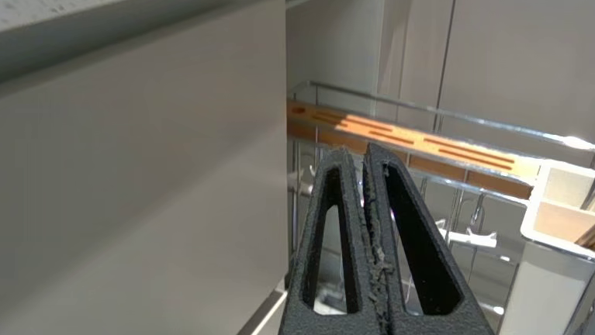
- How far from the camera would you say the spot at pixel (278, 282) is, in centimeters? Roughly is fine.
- roughly 62 centimeters
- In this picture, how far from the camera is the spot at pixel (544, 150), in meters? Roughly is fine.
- roughly 0.75 meters
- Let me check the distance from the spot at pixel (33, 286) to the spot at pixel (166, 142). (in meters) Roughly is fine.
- roughly 0.14 meters
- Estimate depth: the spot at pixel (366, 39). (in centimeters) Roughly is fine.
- roughly 74 centimeters
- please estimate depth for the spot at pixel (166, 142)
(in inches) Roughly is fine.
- roughly 16 inches
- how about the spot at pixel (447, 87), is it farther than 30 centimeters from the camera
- yes
